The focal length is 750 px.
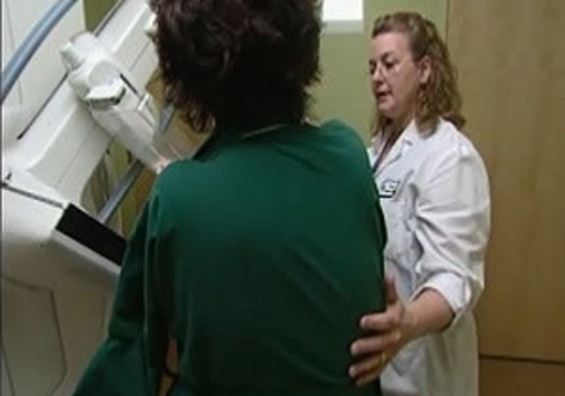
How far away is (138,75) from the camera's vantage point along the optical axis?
4.72 feet

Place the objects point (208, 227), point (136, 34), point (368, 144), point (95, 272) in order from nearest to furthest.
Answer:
point (208, 227) → point (95, 272) → point (136, 34) → point (368, 144)

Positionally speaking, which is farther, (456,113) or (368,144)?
(368,144)

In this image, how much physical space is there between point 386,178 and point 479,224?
0.24 m

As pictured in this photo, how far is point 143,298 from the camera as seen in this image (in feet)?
3.34

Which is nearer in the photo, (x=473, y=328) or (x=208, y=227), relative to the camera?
(x=208, y=227)

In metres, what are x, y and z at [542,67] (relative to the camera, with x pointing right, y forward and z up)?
(0.87, 2.51, 0.44)

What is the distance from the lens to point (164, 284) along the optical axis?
968 millimetres

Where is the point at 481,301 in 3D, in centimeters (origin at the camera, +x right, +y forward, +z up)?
(72, 272, -37)

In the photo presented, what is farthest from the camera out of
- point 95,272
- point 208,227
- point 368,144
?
point 368,144

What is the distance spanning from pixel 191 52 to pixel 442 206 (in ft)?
2.32

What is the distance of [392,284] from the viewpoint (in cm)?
111

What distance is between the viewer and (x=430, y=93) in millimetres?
1695

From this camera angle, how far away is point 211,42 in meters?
0.94

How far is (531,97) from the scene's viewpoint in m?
2.54

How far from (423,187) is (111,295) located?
2.13 ft

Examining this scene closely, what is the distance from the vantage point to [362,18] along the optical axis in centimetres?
263

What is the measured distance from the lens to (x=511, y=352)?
2.75m

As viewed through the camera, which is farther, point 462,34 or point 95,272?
point 462,34

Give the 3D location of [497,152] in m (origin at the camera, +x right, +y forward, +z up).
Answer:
(0.74, 2.61, 0.16)

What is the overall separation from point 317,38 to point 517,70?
1693 mm

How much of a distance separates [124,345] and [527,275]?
6.42 ft

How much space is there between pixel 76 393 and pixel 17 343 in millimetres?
316
